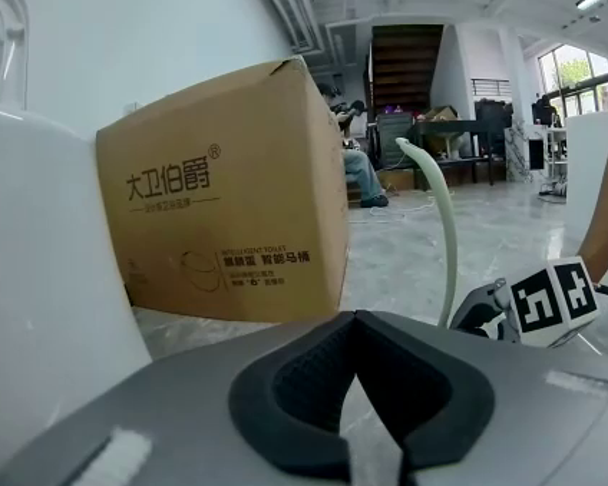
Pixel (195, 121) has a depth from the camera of 46.6 cm.
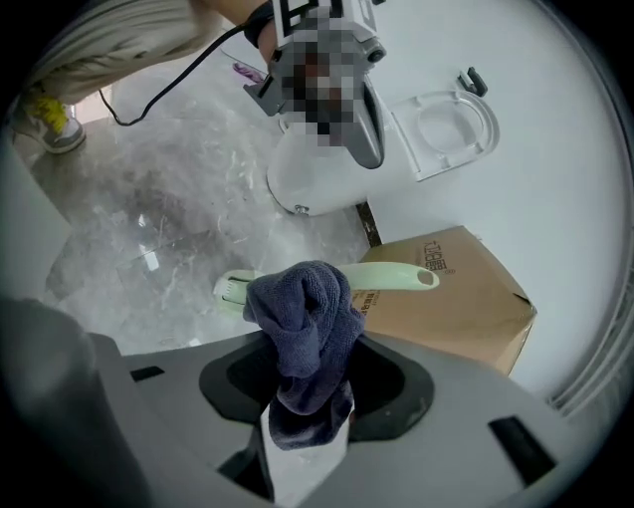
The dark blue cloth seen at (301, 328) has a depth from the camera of 7.7 cm.
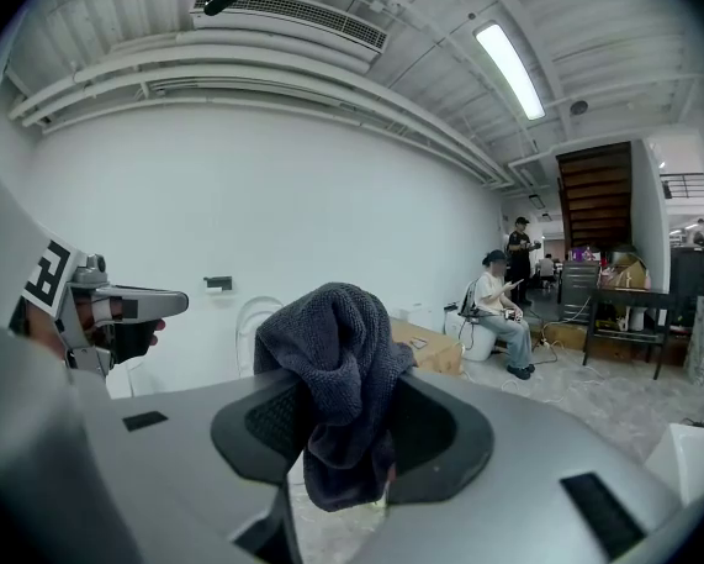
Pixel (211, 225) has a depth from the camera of 103.7 cm.
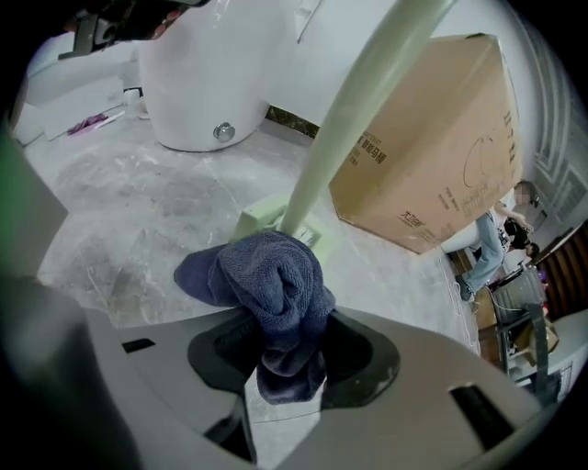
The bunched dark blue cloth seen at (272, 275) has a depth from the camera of 8.2 cm.
